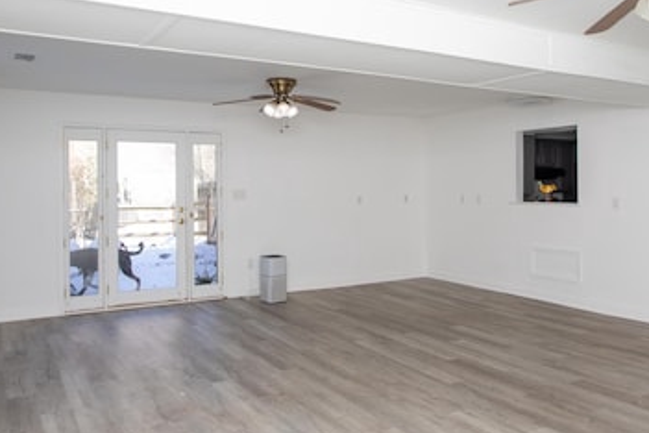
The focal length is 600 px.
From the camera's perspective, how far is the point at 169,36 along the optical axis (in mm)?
3053

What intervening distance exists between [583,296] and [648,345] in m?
1.47

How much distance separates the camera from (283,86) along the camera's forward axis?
5.48 m

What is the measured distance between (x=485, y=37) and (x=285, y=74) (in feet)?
7.47

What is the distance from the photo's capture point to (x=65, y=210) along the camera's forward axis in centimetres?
671

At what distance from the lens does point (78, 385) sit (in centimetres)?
449

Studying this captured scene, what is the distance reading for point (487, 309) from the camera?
686 cm

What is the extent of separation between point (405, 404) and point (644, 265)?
3554mm

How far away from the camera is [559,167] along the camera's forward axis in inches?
324

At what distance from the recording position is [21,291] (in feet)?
21.5

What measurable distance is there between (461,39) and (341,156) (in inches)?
193

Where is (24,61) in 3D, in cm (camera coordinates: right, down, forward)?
(-251, -130, 493)

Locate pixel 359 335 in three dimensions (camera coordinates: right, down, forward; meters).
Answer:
(0.34, 1.12, 5.84)

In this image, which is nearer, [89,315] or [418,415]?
[418,415]

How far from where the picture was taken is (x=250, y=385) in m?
4.47

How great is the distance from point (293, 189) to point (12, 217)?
335 cm

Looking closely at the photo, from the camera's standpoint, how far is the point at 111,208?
698cm

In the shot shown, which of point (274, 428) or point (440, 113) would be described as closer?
point (274, 428)

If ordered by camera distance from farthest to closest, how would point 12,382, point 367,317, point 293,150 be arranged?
1. point 293,150
2. point 367,317
3. point 12,382

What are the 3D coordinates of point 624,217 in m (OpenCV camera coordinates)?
(3.19, 0.00, 6.36)

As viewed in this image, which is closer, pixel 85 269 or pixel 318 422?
pixel 318 422

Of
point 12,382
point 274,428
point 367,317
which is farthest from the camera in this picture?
point 367,317

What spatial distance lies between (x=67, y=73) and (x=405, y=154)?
5046 millimetres
